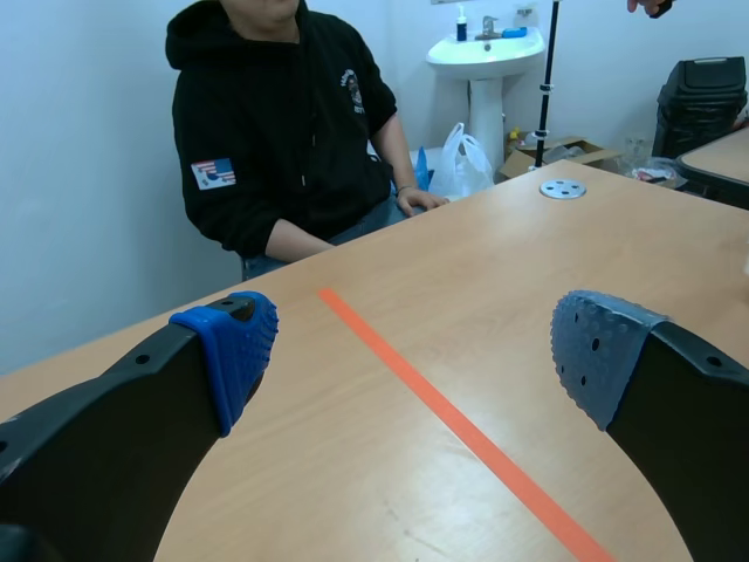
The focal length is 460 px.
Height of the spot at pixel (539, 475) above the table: 0.0 cm.
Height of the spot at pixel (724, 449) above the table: 27.3 cm.
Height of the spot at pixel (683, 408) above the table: 27.4 cm.
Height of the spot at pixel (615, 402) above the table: 26.1 cm.
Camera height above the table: 34.7 cm.
